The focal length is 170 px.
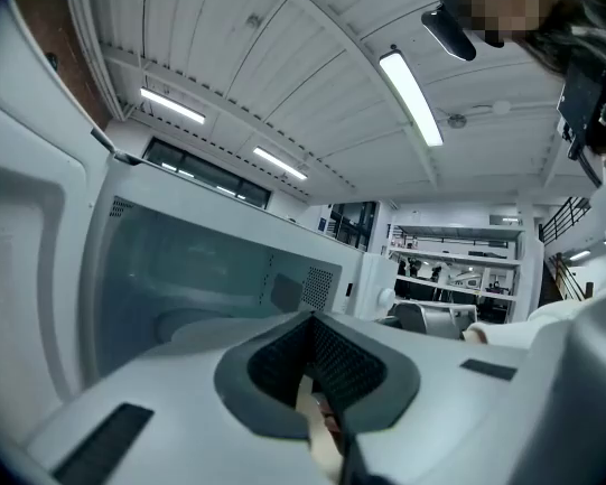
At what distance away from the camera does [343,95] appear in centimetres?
152.1

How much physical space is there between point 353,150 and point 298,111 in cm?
107.3

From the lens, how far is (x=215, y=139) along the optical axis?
2.910m

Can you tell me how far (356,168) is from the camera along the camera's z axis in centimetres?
294.1

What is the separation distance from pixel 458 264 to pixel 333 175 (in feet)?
9.345

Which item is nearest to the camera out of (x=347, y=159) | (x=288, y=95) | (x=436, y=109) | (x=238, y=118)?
(x=436, y=109)

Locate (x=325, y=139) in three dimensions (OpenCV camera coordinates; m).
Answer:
(0.344, -1.642, 2.403)

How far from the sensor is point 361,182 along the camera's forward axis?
3394mm

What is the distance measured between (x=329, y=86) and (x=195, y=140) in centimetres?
298.2

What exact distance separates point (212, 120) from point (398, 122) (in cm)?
292.2

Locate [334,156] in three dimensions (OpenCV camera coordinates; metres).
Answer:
(0.554, -1.550, 2.779)

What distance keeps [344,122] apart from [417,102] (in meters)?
1.074

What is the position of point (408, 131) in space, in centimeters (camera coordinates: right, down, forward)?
(122.9, -129.8, 154.1)

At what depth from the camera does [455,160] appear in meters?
1.779

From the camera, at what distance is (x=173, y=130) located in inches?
99.73

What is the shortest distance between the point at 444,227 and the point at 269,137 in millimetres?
3094

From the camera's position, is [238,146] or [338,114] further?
[238,146]

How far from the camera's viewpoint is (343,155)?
2676 mm

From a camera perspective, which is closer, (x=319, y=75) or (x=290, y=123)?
(x=319, y=75)

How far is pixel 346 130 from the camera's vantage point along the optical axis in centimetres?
207.6

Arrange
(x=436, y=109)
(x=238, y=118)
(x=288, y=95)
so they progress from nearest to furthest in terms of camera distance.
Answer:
(x=436, y=109) < (x=288, y=95) < (x=238, y=118)

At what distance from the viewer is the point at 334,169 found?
3.226 metres

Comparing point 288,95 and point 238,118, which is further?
point 238,118
